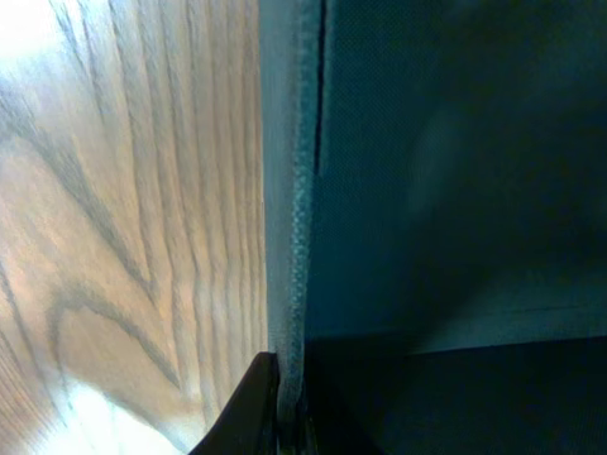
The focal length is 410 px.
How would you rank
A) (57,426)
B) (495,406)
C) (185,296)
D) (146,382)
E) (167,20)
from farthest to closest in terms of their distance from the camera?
(57,426) → (146,382) → (185,296) → (495,406) → (167,20)

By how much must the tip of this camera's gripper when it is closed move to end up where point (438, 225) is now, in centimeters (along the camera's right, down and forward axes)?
(5.7, -3.5, 6.7)

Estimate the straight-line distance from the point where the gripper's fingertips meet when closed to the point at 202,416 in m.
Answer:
0.21

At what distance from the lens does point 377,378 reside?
168 mm

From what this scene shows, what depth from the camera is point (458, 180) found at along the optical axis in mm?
156

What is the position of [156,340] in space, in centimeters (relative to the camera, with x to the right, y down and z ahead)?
(-8.3, 6.3, 22.6)

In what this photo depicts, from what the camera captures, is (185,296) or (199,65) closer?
(199,65)

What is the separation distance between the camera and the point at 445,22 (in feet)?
0.43

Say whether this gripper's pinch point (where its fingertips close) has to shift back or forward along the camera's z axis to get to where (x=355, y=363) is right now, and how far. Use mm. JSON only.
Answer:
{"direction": "forward", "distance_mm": 80}

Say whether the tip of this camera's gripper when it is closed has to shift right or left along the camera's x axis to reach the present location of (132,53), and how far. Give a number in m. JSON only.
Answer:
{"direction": "left", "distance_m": 0.053}

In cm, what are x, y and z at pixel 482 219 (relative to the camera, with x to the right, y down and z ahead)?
(7.0, -0.3, 16.3)

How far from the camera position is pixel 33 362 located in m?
0.24

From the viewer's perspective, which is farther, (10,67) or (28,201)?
(28,201)

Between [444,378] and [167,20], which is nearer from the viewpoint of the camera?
[167,20]

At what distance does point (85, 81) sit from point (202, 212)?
0.07 m

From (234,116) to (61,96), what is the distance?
0.06 meters

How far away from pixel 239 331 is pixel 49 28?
16.1 cm

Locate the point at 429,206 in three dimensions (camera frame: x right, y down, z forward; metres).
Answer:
(0.048, -0.008, 0.159)

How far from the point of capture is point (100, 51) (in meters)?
0.14

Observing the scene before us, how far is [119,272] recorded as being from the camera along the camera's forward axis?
7.70 inches

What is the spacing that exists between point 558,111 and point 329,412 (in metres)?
0.14

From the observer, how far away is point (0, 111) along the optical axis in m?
0.15

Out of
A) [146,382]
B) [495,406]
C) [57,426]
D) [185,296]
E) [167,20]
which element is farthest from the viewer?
[57,426]

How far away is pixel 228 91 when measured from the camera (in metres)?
0.14

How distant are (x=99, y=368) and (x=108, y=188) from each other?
0.13 m

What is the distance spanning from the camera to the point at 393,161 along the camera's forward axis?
150mm

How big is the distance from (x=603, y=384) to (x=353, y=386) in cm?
10.0
